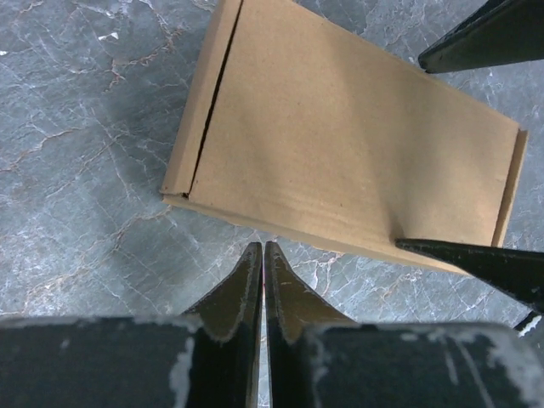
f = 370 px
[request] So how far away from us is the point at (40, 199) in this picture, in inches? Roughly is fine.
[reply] 6 in
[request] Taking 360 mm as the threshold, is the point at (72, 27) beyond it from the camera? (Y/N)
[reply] N
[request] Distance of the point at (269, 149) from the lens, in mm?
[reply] 150 mm
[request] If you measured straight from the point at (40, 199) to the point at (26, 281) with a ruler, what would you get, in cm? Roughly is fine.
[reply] 4 cm
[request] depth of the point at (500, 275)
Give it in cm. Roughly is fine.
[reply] 12 cm
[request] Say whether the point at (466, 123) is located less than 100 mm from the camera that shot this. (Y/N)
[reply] N
